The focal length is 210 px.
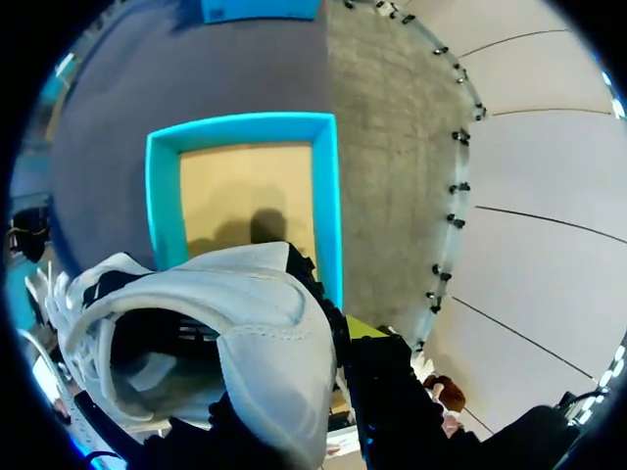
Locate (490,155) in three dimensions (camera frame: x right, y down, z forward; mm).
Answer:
(1409, -742, 1248)

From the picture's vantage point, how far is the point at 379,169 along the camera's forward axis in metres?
1.306

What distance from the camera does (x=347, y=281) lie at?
55.57 inches

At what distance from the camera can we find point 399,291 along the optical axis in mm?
1605

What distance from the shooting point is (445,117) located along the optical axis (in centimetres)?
139.4

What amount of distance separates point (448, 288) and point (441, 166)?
3.617ft

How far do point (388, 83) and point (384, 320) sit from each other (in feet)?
6.343

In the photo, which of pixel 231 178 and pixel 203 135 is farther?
pixel 231 178

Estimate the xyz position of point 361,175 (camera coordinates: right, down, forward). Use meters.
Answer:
(0.219, -0.422, 1.274)

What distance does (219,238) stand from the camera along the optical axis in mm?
391

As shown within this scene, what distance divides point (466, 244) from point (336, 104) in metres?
1.532

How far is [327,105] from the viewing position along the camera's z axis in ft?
1.313

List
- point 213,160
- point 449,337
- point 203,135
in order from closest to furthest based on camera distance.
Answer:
point 203,135 < point 213,160 < point 449,337

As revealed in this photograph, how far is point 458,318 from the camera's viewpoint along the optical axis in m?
1.472

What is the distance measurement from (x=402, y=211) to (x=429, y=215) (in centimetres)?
30.8

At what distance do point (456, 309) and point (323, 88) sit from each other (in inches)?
74.48

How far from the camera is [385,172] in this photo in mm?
1326

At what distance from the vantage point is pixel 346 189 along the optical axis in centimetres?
126.2

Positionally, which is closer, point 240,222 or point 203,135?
point 203,135

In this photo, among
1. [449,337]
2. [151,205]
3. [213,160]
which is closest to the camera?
[151,205]

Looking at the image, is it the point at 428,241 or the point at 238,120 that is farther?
the point at 428,241

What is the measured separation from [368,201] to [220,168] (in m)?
1.092

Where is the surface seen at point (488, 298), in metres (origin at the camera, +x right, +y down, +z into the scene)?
(1.267, 0.449, 1.210)
